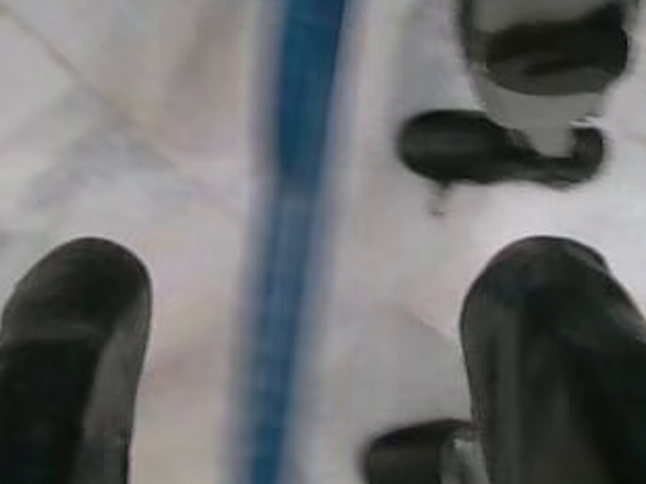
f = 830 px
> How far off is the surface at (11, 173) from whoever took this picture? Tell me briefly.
Its depth is about 78.5 centimetres.
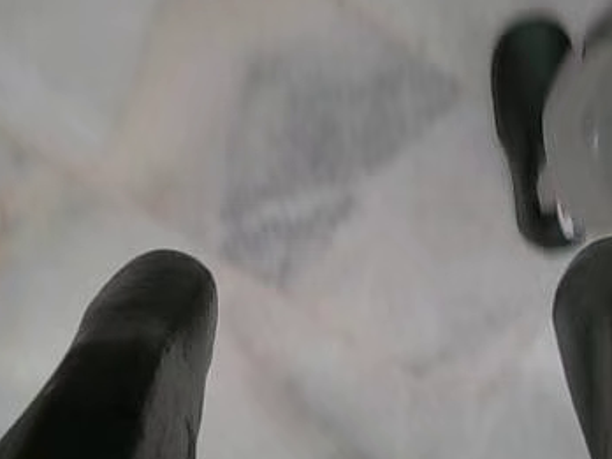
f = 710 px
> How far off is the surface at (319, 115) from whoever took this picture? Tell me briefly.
Its depth is about 58.1 centimetres.
